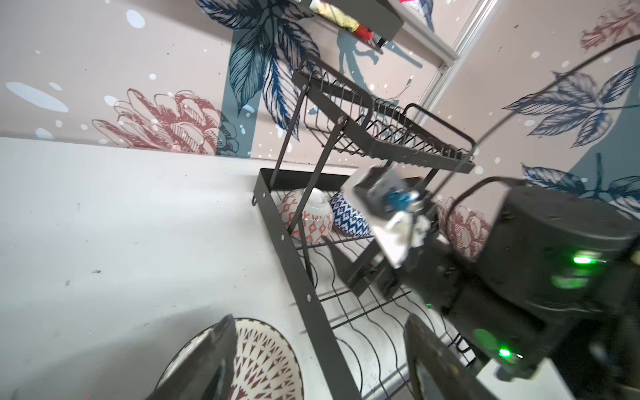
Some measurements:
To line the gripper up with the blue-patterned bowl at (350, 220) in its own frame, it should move 6.7 cm right and 16.8 cm down.
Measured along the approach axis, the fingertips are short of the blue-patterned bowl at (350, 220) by 33.6 cm.
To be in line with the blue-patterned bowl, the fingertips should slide 6.7 cm right.
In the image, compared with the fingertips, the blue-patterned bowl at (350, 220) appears higher.
